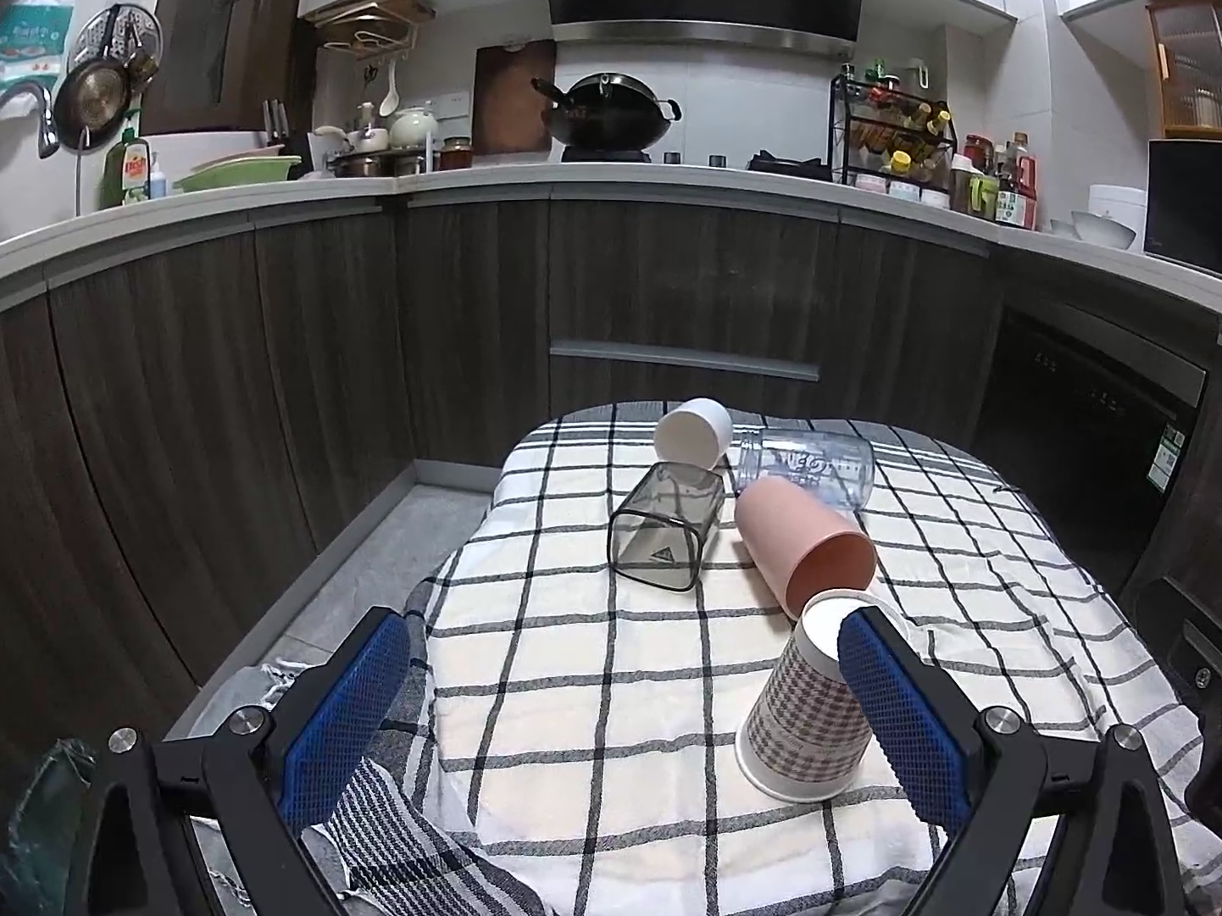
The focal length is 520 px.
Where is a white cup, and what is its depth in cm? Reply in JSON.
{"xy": [693, 433], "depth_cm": 49.5}
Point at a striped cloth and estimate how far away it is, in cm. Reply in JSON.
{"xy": [552, 812], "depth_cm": 20.9}
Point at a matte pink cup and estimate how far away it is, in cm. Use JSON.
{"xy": [806, 547], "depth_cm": 30.9}
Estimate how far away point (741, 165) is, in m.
1.366
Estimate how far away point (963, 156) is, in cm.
104.6
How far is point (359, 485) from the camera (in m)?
1.106
